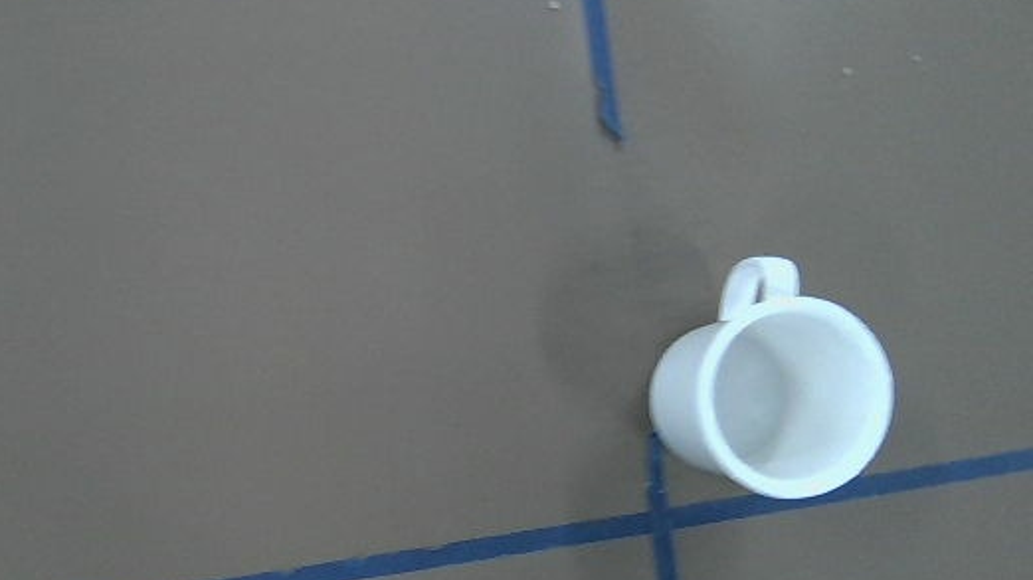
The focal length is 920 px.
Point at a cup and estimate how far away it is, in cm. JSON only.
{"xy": [770, 398], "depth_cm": 41.3}
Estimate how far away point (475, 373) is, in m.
0.410
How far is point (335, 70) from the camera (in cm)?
41.3
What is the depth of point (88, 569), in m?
0.392
